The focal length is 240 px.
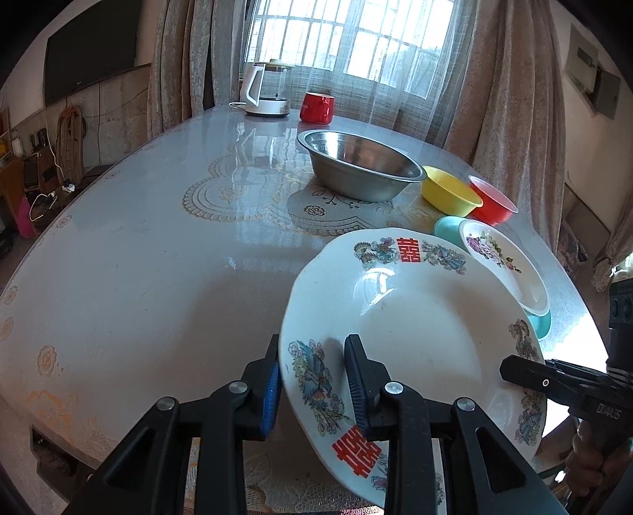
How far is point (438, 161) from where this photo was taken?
0.589 meters

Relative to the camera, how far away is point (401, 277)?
0.176 meters

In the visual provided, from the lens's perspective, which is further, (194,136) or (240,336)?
(194,136)

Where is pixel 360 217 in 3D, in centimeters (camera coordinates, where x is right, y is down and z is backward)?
(5.0, -6.5, -25.9)

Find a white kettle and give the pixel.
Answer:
[266,89]

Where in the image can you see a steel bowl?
(360, 166)

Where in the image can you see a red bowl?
[493,199]

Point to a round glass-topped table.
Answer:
(158, 257)

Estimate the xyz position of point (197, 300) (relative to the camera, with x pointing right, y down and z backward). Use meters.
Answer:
(-0.080, 0.017, -0.151)

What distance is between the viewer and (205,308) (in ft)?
0.487

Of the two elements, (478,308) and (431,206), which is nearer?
(478,308)

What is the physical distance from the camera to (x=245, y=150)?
351 millimetres

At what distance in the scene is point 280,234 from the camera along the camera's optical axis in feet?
0.698

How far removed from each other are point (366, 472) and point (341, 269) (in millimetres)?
113

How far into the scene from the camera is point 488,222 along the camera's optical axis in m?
0.347

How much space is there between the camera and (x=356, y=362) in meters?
0.094

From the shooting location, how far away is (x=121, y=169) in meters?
0.269

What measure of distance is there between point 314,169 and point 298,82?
0.897 meters

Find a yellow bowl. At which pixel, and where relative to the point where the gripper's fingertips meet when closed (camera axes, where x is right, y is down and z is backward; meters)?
(448, 193), offset (0.188, -0.151, -0.158)

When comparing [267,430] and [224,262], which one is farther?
[224,262]

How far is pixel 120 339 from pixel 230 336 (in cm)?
7.8

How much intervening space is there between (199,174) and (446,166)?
62.8 centimetres

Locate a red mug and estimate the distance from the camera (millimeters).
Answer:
(316,108), 527 millimeters
